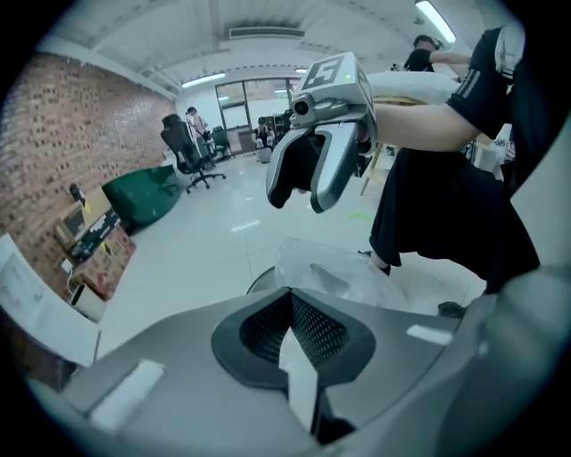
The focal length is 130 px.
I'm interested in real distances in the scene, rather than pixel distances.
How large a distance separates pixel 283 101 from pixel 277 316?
582.5 cm

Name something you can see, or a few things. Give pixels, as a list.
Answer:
- bag (343, 271)

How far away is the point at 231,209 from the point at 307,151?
1.179 meters

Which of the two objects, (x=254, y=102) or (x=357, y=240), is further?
(x=254, y=102)

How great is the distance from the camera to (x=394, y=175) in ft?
0.978

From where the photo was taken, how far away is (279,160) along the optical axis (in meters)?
0.144

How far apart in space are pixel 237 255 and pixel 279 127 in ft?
13.156

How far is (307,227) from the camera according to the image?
34.21 inches

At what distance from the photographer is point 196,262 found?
0.727 meters

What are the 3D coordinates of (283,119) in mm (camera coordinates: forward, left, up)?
(3281, 130, 2991)

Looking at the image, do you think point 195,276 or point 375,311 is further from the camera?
point 195,276

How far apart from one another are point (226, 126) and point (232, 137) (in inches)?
18.08

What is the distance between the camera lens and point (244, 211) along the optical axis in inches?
44.76

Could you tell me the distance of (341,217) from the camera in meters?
0.909

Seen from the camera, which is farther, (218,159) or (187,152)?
(218,159)

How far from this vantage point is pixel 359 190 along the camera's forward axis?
3.949ft

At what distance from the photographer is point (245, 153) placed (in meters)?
3.896

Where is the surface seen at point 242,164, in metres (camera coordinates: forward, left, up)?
(2.798, 1.023, 1.327)
